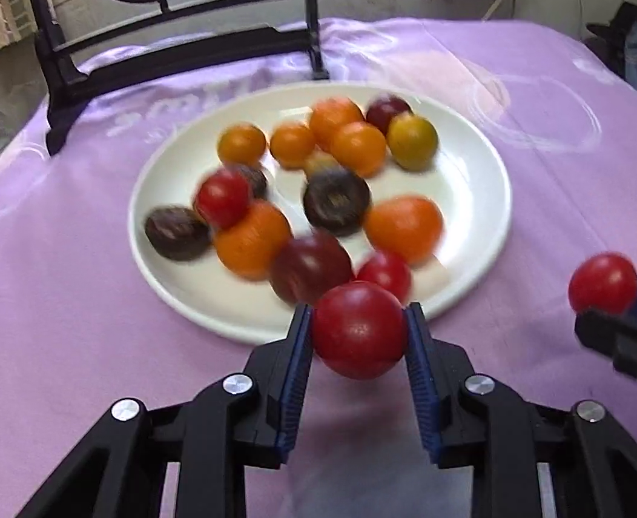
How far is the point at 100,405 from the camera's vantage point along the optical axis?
0.579 feet

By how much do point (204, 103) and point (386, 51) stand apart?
0.751ft

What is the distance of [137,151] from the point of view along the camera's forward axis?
1.047 feet

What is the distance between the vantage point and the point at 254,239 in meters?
0.194

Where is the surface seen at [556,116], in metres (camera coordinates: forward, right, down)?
(0.298, 0.238, -0.140)

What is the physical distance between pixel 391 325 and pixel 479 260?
9.4cm

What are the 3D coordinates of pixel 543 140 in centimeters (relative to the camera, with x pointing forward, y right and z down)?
(28.0, 20.2, -10.5)

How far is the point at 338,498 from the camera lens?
0.144m

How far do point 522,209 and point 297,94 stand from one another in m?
0.218

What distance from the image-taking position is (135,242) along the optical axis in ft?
0.663

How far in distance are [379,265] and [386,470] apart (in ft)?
0.323

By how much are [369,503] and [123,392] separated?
0.141 metres

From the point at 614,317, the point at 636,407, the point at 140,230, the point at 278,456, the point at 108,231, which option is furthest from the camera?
the point at 108,231

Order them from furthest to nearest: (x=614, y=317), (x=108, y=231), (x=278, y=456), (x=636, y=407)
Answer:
1. (x=108, y=231)
2. (x=636, y=407)
3. (x=614, y=317)
4. (x=278, y=456)

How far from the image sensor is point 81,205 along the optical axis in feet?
0.924

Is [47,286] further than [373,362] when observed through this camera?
Yes

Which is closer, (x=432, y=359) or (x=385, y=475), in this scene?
(x=432, y=359)

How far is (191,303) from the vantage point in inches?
7.29

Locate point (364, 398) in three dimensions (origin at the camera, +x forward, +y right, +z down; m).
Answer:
(0.173, 0.021, 0.069)

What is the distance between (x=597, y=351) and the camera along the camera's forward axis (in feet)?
0.357

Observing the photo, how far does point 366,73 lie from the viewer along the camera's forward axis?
37.7cm

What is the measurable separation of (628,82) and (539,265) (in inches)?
37.77

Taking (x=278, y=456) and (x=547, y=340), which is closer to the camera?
(x=278, y=456)
